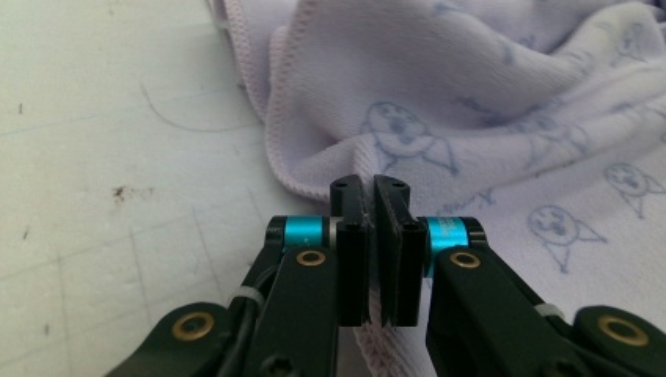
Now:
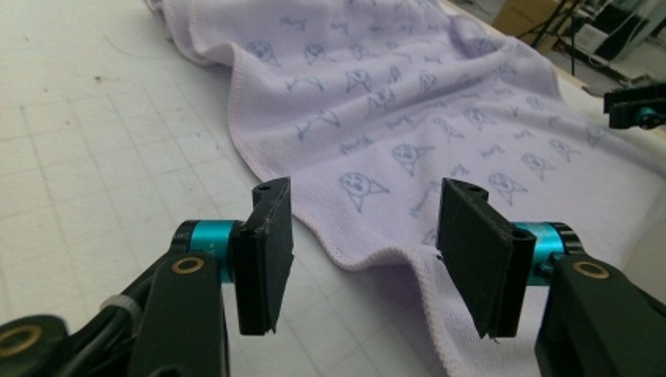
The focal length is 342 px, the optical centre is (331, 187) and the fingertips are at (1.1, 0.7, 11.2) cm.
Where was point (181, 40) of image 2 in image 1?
[258, 91]
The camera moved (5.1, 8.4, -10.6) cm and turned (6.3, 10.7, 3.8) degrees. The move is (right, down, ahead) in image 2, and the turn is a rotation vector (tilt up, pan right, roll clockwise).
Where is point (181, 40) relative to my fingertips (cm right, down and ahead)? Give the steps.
In image 1: (258, 91)
Lens distortion: small
Without the rotation = (258, 91) rotated by (-6.3, -10.7, -3.8) degrees = (185, 133)
Disparity in y = 133 - 40 = 93 px
Pixels from centre = 133 - 187 = -54 px
Depth = (focal length * move down - pixels from centre * move ahead) / disparity = (342 * 8.4 - (-54) * (-10.6)) / 93 = (2872.8 - 572.4) / 93 = 2300.4 / 93 = 24.7 cm
Right of the camera ~ -11.0 cm
Down from the camera ~ -10.8 cm
Offset = (right, down, depth) - fingertips = (-11.0, -10.8, 24.7) - (1.1, 0.7, 11.2) = (-12.1, -11.5, 13.5) cm
Would closing now pinch that exact spot? no
